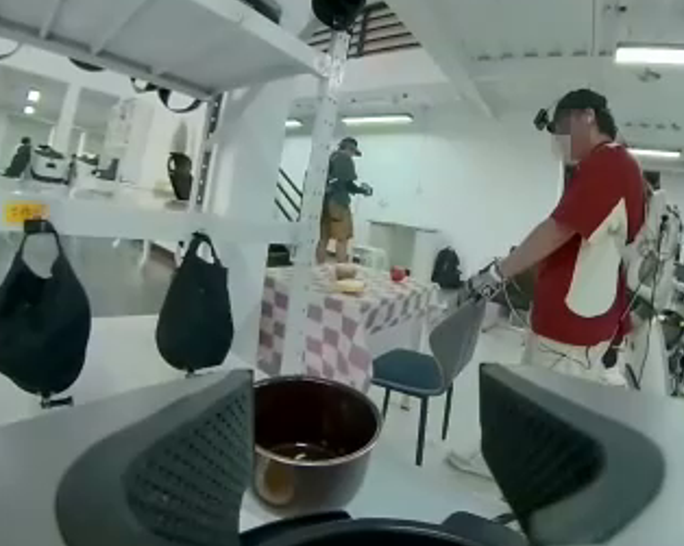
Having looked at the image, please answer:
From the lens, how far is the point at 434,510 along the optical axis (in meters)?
0.454

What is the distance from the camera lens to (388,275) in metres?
1.810

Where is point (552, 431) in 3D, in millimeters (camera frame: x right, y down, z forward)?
(44, 36, 62)

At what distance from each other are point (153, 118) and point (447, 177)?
13.128ft

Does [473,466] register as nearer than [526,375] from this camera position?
No

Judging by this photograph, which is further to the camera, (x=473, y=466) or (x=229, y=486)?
(x=473, y=466)

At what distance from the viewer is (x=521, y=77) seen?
2644 millimetres

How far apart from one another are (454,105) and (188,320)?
182.16 inches

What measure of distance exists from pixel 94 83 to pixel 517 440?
19.225 ft

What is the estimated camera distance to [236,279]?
3.992 feet

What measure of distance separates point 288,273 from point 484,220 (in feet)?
10.802

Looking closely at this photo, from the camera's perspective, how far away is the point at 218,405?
7.9cm

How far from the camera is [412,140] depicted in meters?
4.423

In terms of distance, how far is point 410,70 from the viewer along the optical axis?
3.389 metres

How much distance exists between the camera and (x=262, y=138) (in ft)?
3.730

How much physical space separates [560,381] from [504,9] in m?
3.066

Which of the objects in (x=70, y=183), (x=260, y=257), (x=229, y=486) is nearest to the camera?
(x=229, y=486)

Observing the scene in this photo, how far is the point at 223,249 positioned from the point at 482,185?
375.5cm

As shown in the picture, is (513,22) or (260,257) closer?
(260,257)

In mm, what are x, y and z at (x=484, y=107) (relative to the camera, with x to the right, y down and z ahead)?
(1765, -2008, 3484)

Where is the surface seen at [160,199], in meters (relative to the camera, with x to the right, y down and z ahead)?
(-1.862, -0.694, 3.094)

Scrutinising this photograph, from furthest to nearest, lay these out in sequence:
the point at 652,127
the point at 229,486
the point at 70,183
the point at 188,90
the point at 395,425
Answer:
the point at 70,183, the point at 652,127, the point at 395,425, the point at 188,90, the point at 229,486

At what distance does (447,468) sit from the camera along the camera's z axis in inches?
56.84
